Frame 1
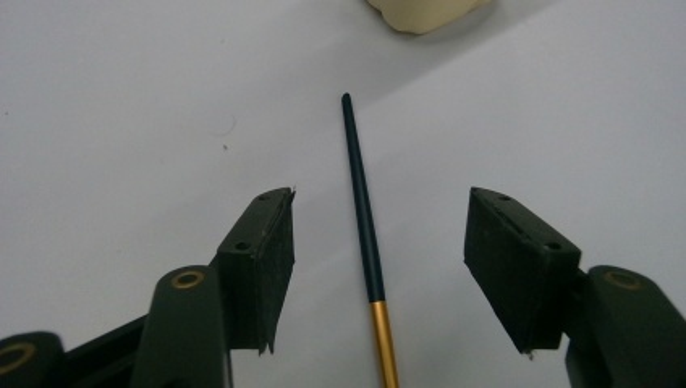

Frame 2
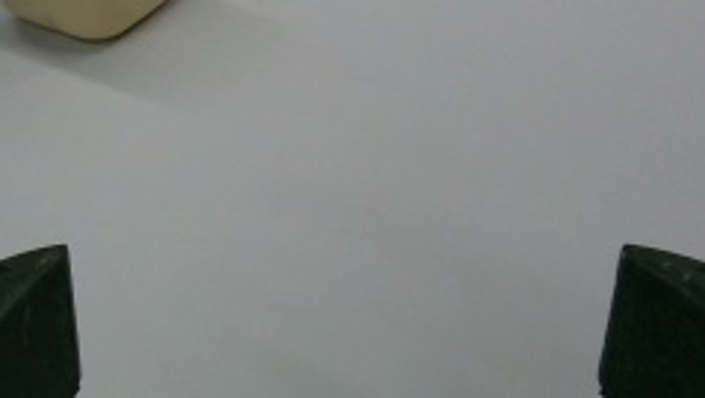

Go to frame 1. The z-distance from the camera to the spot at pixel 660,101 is 18.4 cm.
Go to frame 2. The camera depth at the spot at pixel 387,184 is 25.0 cm.
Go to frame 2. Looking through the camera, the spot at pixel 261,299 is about 21.0 cm away.
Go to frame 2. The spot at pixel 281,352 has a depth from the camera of 19.6 cm.
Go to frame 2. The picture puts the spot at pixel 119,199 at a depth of 24.1 cm.
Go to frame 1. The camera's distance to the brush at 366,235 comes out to 16.8 cm.
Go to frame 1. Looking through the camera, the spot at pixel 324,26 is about 21.5 cm away.
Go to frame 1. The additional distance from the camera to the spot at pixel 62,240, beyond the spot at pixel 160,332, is 12.5 cm.
